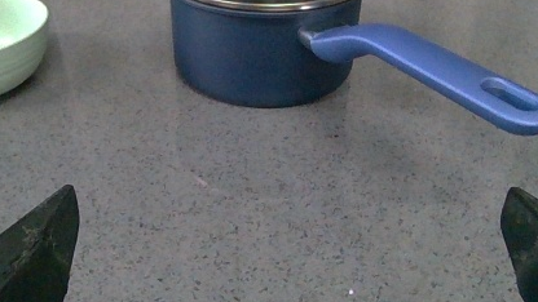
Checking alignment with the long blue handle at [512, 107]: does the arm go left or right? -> Right.
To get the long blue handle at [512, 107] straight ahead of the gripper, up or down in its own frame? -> Down.
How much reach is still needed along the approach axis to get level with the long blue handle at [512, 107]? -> About 13 centimeters.
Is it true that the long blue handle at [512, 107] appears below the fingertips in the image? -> No.
